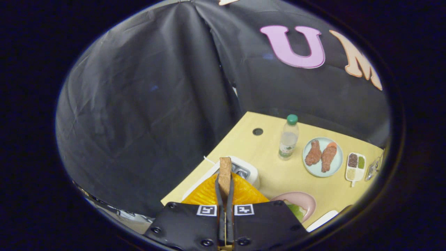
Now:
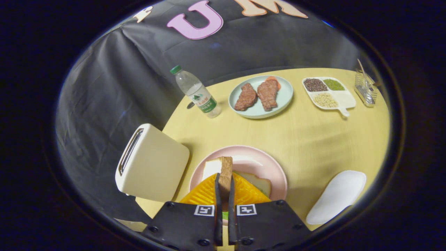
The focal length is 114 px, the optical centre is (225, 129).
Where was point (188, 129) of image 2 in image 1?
[256, 160]
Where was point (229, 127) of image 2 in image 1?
[295, 175]
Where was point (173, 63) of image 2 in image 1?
[251, 76]
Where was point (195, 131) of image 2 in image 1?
[265, 166]
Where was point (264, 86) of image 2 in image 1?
[328, 151]
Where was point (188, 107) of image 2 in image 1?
[254, 132]
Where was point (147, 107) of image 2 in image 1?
[204, 108]
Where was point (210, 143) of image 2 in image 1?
[278, 183]
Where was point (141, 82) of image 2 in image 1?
[208, 80]
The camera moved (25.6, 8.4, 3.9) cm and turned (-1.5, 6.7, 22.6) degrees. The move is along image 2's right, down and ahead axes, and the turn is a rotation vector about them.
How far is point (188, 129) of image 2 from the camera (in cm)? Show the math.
Match in image 1: (256, 160)
Lens distortion: too large to triangulate
Depth by eye ~ 41.3 cm
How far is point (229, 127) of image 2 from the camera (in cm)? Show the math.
Match in image 1: (295, 175)
Lens distortion: too large to triangulate
Depth by eye ~ 32.2 cm
